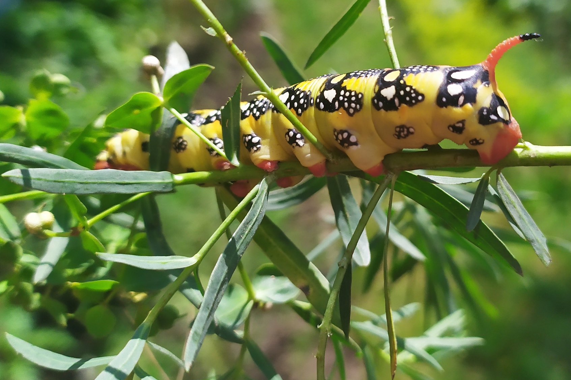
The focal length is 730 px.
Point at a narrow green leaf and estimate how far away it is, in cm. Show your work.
Pixel: (225, 273)
Edge pixels: (186, 369), (267, 183)
Size in the image = √((267 - 186)² + (369 - 183)²) = 203 px
Actual size ≈ 3.5 cm
Distance from the camera = focal length × actual size / size in the image = 730 × 3.5 / 203 = 12.6 cm
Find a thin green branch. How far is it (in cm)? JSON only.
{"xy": [320, 374], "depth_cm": 12.1}
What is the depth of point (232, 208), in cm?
15.2
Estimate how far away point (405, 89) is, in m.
0.137
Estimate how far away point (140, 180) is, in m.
0.132
